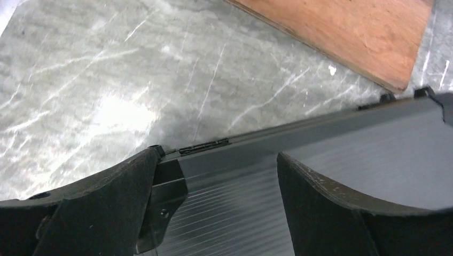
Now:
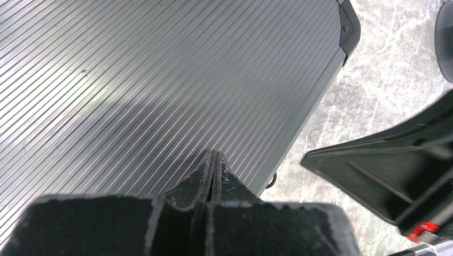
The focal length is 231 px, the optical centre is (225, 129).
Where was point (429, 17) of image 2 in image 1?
out of view
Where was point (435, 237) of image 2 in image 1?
out of view
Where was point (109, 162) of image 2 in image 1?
out of view
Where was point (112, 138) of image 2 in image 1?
out of view
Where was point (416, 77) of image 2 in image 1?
out of view
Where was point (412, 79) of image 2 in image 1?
out of view
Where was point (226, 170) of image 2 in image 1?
on the gripper
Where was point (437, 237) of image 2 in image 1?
out of view
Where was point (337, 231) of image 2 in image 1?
on the gripper
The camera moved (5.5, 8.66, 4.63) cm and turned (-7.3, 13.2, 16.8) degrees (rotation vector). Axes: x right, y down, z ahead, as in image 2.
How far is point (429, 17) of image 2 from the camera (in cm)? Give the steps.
In image 1: out of view, so can't triangulate
Estimated depth ~ 50.8 cm
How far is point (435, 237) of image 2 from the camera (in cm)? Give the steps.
In image 1: out of view, so can't triangulate
Estimated depth ~ 15.4 cm
